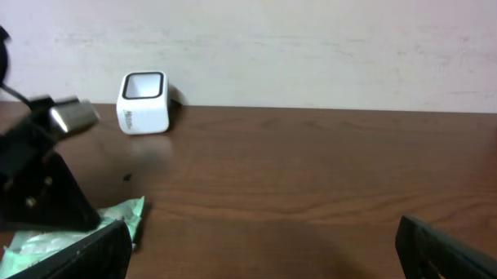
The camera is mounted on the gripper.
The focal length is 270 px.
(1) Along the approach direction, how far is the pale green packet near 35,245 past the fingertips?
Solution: 12.0 centimeters
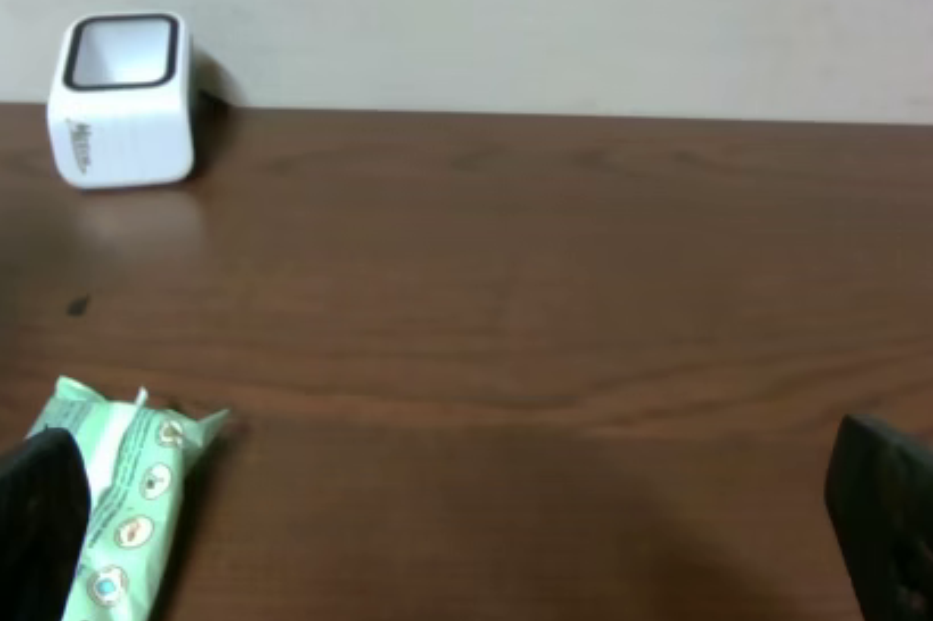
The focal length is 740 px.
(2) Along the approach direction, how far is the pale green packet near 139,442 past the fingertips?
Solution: 13.4 centimeters
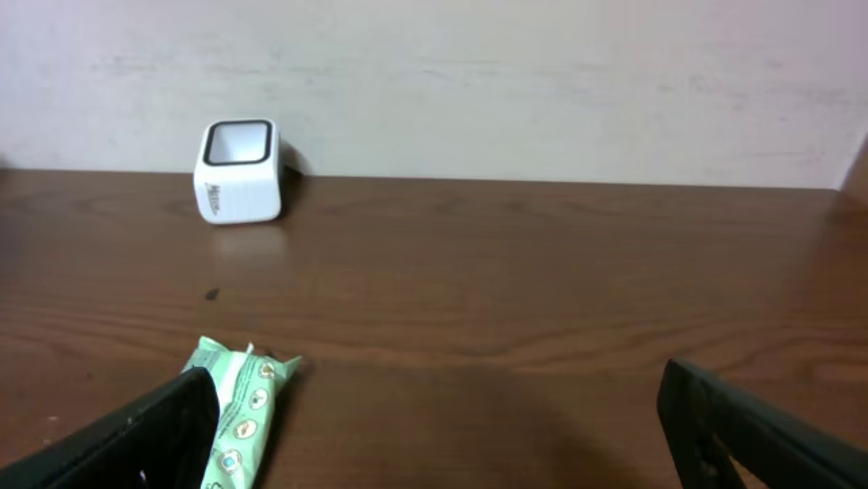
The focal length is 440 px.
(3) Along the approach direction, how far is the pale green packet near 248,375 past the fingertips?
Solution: 13.4 centimeters
